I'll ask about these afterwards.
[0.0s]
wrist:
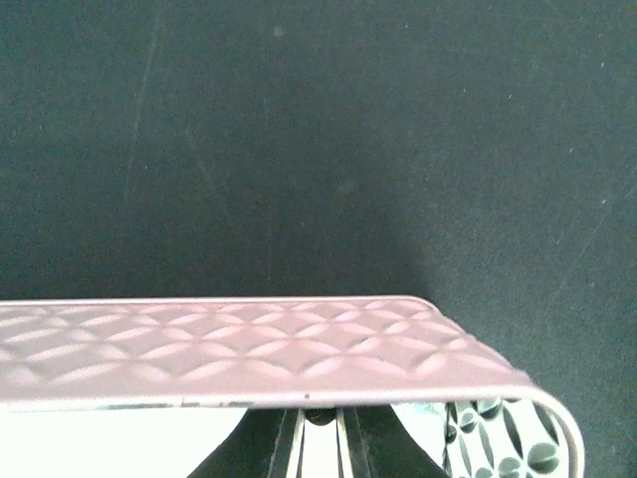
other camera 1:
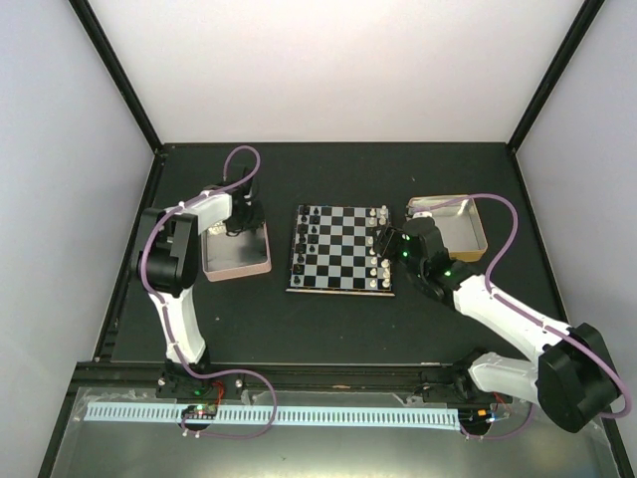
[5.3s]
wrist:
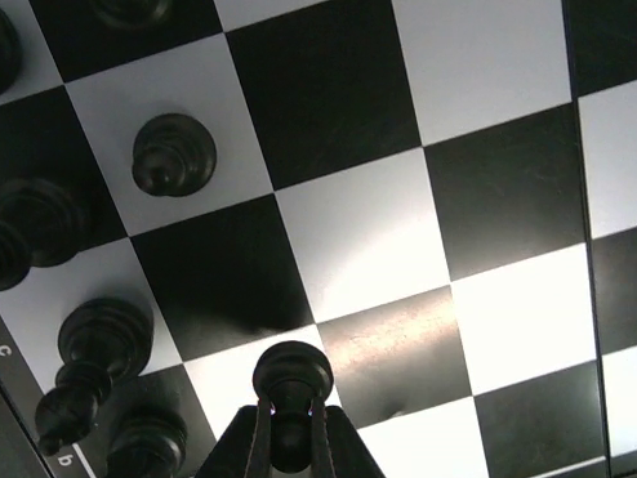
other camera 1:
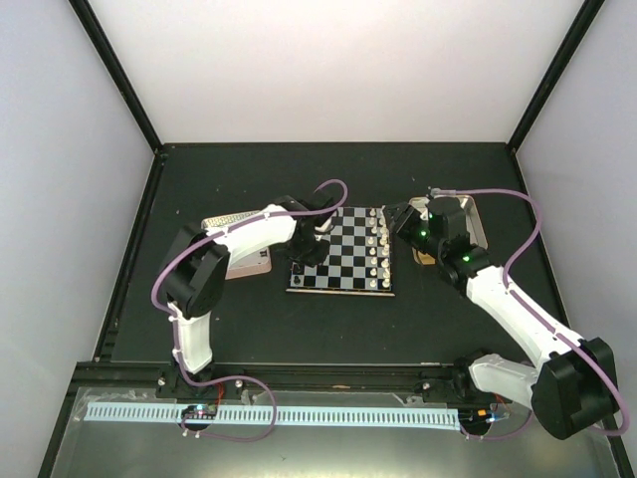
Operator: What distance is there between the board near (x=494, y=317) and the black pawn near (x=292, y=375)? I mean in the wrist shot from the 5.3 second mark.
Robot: ~2.0 inches
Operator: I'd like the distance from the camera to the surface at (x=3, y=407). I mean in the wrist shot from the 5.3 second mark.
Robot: Roughly 4.4 inches from the viewpoint.
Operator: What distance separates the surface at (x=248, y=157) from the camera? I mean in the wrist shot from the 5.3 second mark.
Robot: About 4.0 inches.
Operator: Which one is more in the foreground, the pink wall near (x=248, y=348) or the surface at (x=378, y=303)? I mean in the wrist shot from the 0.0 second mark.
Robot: That would be the pink wall near (x=248, y=348).
